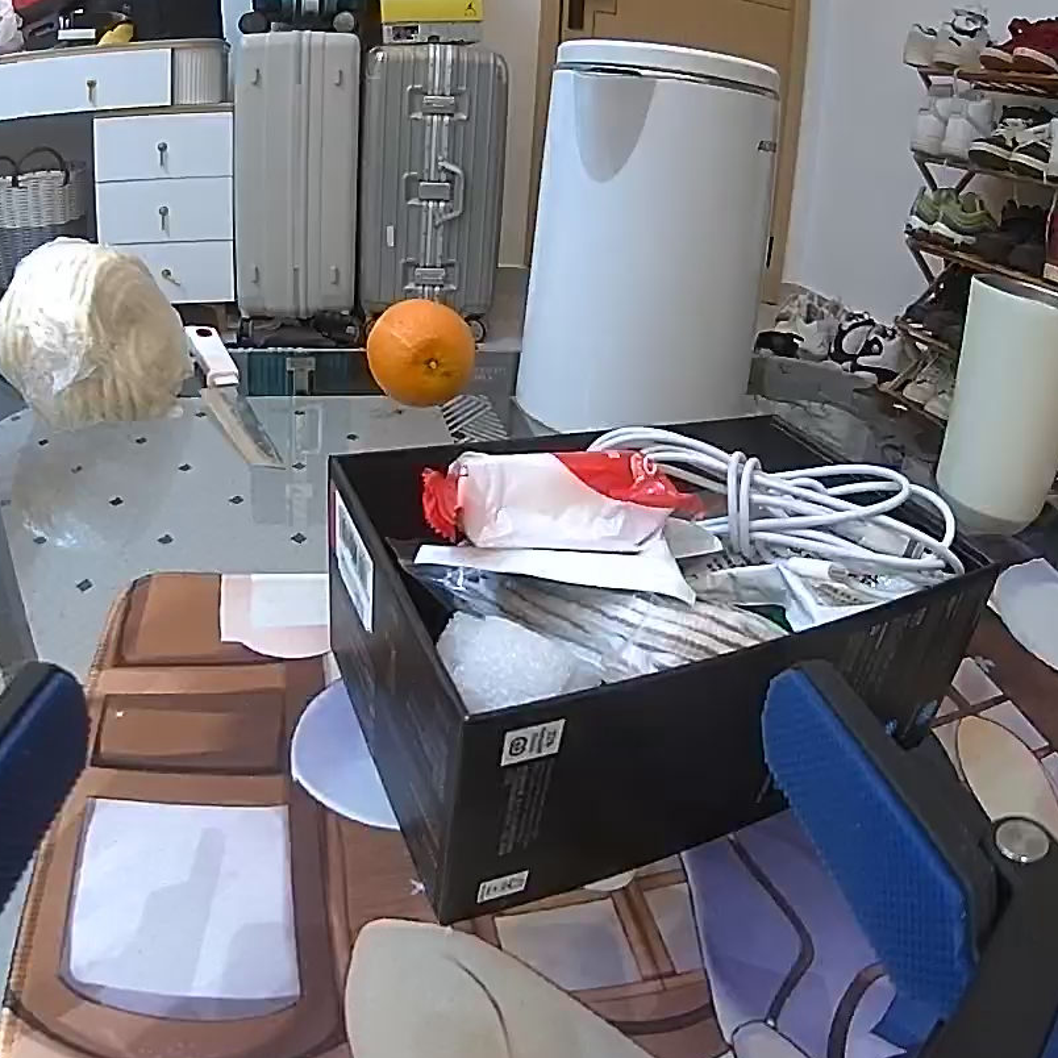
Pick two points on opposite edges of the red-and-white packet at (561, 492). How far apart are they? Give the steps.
Physical size: about 2.4 cm
Edges: (561, 453), (561, 549)
Size in pixels = 549 - 453 = 96 px
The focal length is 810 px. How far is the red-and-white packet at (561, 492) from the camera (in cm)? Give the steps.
Distance = focal length * physical size / size in pixels = 810 * 2.4 / 96 = 20.2 cm
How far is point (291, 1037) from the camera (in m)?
0.14
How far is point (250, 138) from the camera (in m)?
1.78
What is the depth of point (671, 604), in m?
0.17
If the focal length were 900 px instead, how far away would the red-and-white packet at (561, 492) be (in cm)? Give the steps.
Distance = focal length * physical size / size in pixels = 900 * 2.4 / 96 = 22.5 cm
